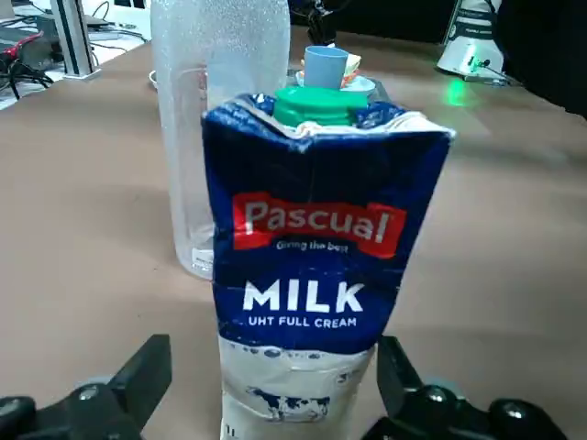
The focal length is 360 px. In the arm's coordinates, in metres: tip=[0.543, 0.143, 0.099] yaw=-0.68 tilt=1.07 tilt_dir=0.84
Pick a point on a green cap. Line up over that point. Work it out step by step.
Green cap: at (298, 104)
Where the gripper would land: (276, 340)
Offset right in the picture ≈ 0.000 m
Offset up in the picture ≈ 0.030 m
Picture right, in the arm's axes = (cos(yaw), sin(yaw)) = (cos(-0.68), sin(-0.68)) = (0.778, -0.629)
Picture up, in the arm's axes = (-sin(yaw), cos(yaw)) = (0.629, 0.778)
Move = offset right × picture right + offset up × picture up = 0.000 × (0.778, -0.629) + 0.030 × (0.629, 0.778) = (0.019, 0.023) m
New position = tip + move = (0.543, 0.143) + (0.019, 0.023) = (0.562, 0.166) m
Distance to move = √(0.019² + 0.023²) = 0.030 m
Lined up before the move (within 0.02 m)? 0.030 ≥ 0.02, so no
